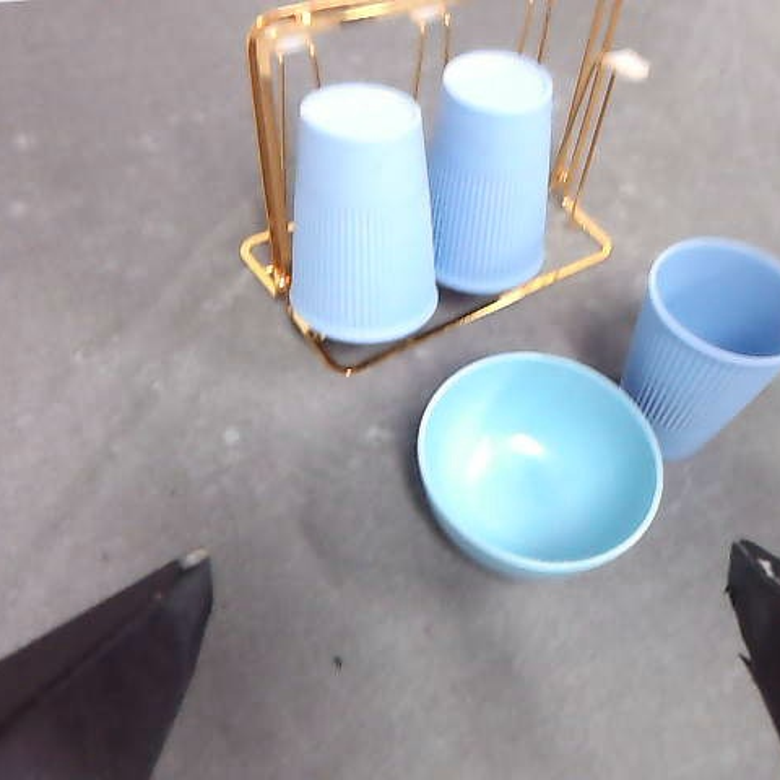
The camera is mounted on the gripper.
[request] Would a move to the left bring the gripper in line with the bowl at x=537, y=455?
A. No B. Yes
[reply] A
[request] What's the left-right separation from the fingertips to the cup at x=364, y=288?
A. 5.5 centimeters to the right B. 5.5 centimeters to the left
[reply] B
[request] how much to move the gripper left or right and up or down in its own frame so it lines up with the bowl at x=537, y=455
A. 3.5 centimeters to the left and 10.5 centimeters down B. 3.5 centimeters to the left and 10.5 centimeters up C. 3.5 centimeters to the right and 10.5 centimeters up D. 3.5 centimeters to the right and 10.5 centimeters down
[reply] D
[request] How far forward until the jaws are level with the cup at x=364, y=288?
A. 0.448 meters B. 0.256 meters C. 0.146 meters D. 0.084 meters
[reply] B
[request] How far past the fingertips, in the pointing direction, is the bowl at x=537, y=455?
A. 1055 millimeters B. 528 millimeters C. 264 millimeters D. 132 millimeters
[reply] C
